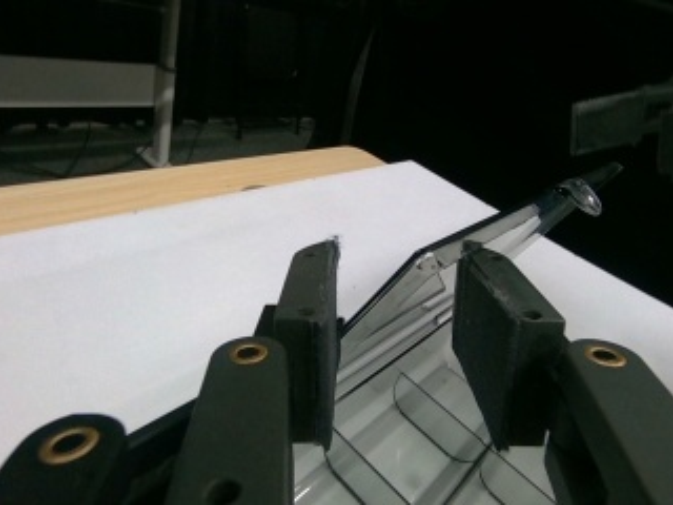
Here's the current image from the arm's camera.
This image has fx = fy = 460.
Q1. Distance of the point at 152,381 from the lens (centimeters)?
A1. About 24.1 cm from the camera.

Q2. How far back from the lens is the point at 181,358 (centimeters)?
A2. Estimated at 25.7 cm.

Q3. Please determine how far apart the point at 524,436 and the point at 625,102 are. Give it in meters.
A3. They're about 0.201 m apart.

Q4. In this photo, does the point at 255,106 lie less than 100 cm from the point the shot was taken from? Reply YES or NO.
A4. NO.

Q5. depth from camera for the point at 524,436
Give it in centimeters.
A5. Around 7.6 cm.

